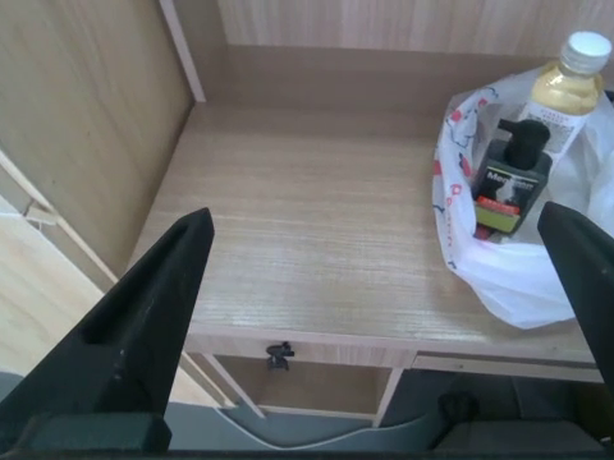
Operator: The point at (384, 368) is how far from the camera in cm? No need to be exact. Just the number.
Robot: 72
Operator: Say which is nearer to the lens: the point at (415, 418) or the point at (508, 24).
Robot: point at (508, 24)
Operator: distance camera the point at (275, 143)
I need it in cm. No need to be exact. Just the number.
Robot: 57
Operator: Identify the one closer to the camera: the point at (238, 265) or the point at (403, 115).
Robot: point at (238, 265)
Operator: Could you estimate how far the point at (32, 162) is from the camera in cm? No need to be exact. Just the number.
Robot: 37
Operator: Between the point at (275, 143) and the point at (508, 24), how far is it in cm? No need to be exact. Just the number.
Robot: 40
